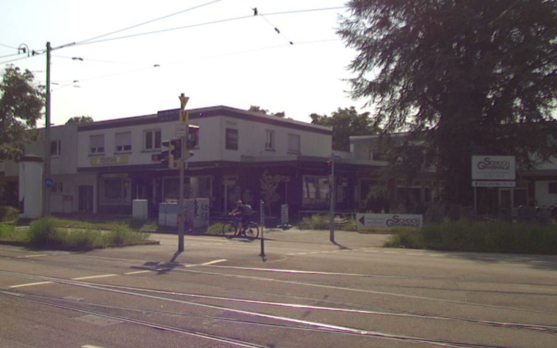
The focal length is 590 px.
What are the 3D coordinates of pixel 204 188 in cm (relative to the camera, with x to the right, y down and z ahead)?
(-569, 111, 4469)

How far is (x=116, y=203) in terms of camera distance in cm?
4314

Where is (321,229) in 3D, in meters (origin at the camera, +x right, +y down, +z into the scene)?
(1.96, 2.56, 28.36)

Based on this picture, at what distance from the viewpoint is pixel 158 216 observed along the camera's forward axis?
3554 centimetres

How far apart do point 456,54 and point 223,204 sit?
637 inches

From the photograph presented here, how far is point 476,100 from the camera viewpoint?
1266 inches

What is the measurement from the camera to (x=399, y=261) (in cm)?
1640

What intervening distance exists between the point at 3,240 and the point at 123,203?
24.7 meters

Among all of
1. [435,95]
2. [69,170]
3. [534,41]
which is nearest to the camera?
[534,41]

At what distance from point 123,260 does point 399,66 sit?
2179 cm

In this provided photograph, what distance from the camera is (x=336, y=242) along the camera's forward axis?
24.5 meters

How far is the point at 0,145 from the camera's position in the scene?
39.3 metres

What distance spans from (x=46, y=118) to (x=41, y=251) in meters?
26.8

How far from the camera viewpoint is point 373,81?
117 ft

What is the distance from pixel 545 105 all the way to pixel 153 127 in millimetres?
23038

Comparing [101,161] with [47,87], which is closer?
[47,87]

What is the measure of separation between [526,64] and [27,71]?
103 ft

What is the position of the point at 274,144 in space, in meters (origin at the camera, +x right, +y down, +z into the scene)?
(-0.36, -1.94, 40.34)

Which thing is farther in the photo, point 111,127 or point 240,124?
point 111,127

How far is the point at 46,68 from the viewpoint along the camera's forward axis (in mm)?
34176

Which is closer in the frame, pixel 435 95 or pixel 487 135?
pixel 487 135

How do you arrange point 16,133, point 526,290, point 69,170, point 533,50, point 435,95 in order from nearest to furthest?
1. point 526,290
2. point 533,50
3. point 435,95
4. point 16,133
5. point 69,170

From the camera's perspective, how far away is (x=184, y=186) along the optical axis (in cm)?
3944
